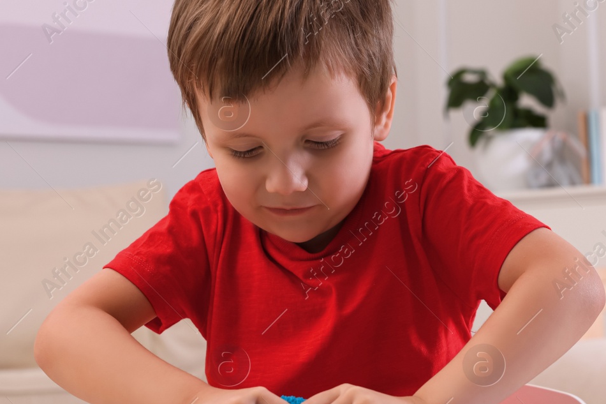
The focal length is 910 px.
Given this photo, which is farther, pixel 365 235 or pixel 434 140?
pixel 434 140

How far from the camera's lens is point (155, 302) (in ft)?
2.75

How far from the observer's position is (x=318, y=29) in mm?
740

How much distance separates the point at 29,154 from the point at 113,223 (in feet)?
1.42

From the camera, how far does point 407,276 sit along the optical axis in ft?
2.76

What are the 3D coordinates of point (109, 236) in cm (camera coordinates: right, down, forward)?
(-54, 10, 259)

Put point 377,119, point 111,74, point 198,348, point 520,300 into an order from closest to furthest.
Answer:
point 520,300, point 377,119, point 198,348, point 111,74

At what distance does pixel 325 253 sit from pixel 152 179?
2.26 m

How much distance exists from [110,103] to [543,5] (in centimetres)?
162

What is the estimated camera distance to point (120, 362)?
713 mm

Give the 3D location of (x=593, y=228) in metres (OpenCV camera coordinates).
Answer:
(0.88, 0.08, 2.70)

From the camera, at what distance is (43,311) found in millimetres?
2513

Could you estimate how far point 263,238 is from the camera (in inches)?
34.9

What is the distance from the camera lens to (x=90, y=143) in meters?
2.99

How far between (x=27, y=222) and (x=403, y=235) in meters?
1.94

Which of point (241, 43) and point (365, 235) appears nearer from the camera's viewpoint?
point (241, 43)

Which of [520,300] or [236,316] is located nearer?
[520,300]

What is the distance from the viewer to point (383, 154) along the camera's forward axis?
36.3 inches

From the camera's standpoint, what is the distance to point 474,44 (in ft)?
11.5

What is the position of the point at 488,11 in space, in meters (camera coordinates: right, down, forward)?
(0.72, -0.73, 3.49)

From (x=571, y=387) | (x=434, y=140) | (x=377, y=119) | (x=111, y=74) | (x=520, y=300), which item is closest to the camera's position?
(x=520, y=300)

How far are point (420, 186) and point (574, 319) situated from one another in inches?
8.8

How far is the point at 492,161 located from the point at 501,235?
2296 millimetres
